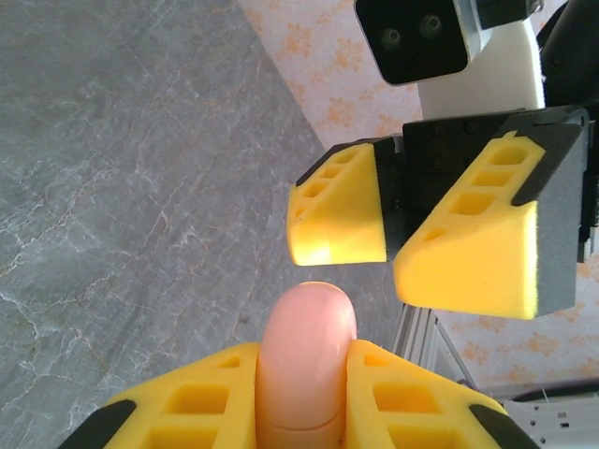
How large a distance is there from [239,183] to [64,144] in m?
0.188

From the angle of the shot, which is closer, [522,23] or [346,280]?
[522,23]

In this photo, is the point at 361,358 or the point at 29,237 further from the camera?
the point at 29,237

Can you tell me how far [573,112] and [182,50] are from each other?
430 mm

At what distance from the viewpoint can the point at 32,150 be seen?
27.1 centimetres

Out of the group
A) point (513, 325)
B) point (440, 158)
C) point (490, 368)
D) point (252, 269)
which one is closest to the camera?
point (440, 158)

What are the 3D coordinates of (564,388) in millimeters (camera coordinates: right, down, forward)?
(528, 320, 714)

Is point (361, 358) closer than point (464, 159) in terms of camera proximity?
Yes

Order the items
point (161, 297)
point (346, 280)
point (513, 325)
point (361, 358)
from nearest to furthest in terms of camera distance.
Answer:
point (361, 358) → point (161, 297) → point (346, 280) → point (513, 325)

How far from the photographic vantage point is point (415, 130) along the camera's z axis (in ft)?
0.551

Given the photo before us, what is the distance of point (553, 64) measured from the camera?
0.180 meters

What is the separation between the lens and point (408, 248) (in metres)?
0.102

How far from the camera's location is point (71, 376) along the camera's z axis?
0.794ft

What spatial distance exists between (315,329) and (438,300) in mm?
41

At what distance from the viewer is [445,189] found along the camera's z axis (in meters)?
0.168

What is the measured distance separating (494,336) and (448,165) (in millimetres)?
702

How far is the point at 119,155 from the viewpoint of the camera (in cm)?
32.5

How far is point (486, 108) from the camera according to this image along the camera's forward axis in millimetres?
152

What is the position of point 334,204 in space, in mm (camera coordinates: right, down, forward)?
(16, -9, 151)

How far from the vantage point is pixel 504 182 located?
0.108m

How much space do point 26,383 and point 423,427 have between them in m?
0.257

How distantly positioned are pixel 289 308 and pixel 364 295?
507 millimetres

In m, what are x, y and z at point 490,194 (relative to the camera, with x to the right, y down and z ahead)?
(0.055, -0.009, 0.103)
